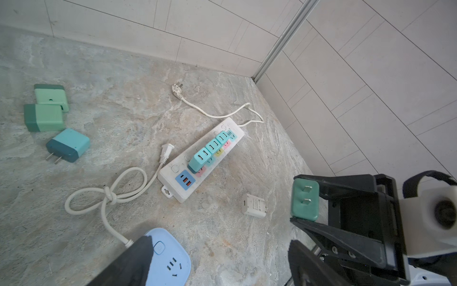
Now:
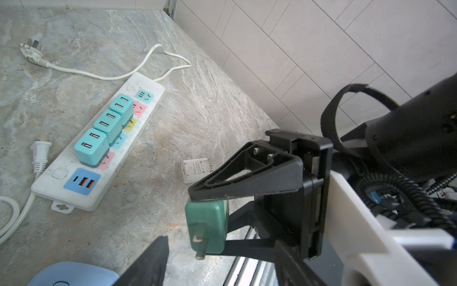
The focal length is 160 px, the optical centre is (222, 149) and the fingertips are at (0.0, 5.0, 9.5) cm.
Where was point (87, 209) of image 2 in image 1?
[180, 200]
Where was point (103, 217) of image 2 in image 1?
[185, 211]
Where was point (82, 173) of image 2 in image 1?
[186, 174]
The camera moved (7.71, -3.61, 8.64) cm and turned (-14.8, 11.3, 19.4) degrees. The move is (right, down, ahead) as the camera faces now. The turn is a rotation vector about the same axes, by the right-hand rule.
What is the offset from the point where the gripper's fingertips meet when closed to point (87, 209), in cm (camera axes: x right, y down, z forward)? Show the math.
Same point in image 1: (180, 200)
Lens distortion: small
Corrected for the turn = (180, 200) rotated by (14.8, -11.3, -19.4) degrees = (161, 176)
Disparity in x = 161 − 87 = 74 px
Pixels from centre = 161 − 222 = -61 px
Depth = (focal length × move right − pixels from centre × move ahead) ÷ disparity = (160 × 7.71 − (-61) × 8.64) ÷ 74 = (1233.6 − (-527.04)) ÷ 74 = 1760.64 ÷ 74 = 23.8 cm
Right of the camera ≈ -20.1 cm
Down from the camera ≈ 8.3 cm
From the fingertips = (right, down, depth) − fingertips = (-20.1, 8.3, 23.8) − (0.0, 5.0, 9.5) = (-20.1, 3.3, 14.3) cm
Between the fingers? no
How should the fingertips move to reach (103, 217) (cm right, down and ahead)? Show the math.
Same point in image 1: (185, 211)
Lens distortion: small
Corrected for the turn = (185, 211) rotated by (14.8, -11.3, -19.4) degrees = (170, 183)
Disparity in x = 170 − 103 = 67 px
Pixels from centre = 170 − 222 = -52 px
Depth = (focal length × move right − pixels from centre × move ahead) ÷ disparity = (160 × 7.71 − (-52) × 8.64) ÷ 67 = (1233.6 − (-449.28)) ÷ 67 = 1682.88 ÷ 67 = 25.1 cm
Right of the camera ≈ -18.7 cm
Down from the camera ≈ 10.0 cm
From the fingertips = (right, down, depth) − fingertips = (-18.7, 10.0, 25.1) − (0.0, 5.0, 9.5) = (-18.7, 5.0, 15.6) cm
Between the fingers? no
